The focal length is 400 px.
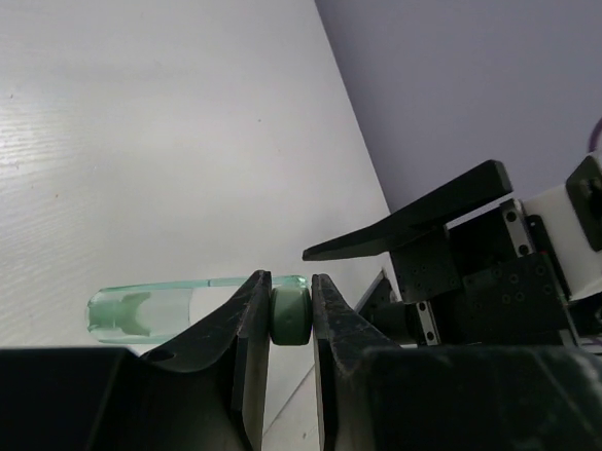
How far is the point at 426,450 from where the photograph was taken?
0.095 ft

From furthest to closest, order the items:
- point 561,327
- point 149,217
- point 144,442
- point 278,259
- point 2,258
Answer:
1. point 278,259
2. point 149,217
3. point 2,258
4. point 561,327
5. point 144,442

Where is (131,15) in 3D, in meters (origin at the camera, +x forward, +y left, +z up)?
(0.354, 0.148, 0.183)

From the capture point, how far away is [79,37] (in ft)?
1.007

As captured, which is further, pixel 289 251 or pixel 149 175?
pixel 289 251

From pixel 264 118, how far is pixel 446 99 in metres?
0.395

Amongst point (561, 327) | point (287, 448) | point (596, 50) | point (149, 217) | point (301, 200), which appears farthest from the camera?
point (596, 50)

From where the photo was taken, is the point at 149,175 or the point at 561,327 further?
the point at 149,175

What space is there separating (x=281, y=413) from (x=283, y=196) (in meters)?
0.238

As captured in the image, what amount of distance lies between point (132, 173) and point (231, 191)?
110 mm

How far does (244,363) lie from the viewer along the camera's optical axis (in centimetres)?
6.7

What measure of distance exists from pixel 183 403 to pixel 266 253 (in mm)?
388

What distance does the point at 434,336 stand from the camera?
0.841 feet

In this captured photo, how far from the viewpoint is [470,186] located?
8.76 inches

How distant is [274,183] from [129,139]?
18.5cm

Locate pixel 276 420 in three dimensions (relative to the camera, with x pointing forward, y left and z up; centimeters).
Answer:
(37.4, 2.3, -18.4)

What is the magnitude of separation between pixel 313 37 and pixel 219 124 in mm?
335

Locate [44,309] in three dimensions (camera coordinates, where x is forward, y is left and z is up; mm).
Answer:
(243, 155, -51)

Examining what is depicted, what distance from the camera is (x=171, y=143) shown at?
358 mm

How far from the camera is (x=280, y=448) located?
37.3cm

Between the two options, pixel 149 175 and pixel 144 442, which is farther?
pixel 149 175

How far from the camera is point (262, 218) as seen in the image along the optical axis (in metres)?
0.439

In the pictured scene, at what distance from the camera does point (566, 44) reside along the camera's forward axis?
616mm
